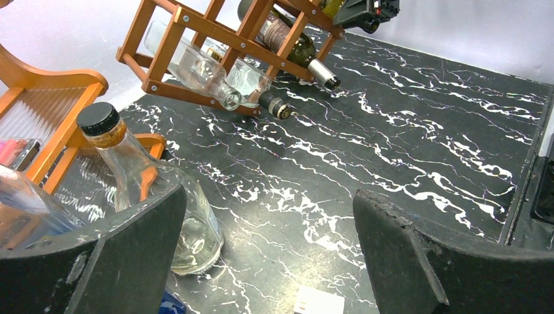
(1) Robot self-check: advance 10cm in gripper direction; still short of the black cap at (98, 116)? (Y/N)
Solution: N
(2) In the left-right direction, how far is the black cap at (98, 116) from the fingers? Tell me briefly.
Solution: Looks like 12.5cm left.
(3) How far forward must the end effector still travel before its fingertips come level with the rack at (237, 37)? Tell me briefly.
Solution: 34.0cm in the pointing direction.
